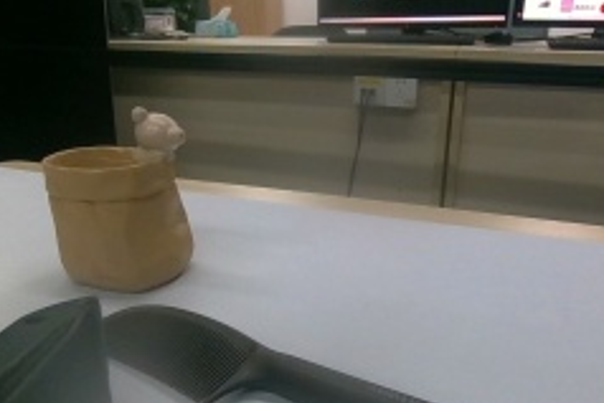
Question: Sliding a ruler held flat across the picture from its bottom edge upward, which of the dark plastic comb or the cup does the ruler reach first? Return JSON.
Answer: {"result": "the dark plastic comb"}

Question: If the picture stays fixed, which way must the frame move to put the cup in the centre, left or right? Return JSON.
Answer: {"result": "left"}

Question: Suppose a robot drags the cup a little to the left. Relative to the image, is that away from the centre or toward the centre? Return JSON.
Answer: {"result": "away from the centre"}

